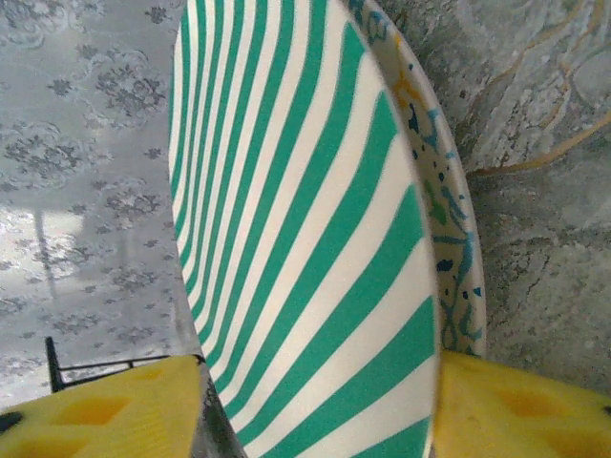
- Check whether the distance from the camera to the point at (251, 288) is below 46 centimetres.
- Yes
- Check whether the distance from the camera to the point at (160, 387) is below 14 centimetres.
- Yes
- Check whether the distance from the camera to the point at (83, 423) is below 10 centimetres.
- Yes
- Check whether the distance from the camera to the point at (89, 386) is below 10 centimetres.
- Yes
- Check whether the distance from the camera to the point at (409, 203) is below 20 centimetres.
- Yes
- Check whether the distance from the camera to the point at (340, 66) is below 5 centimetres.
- No
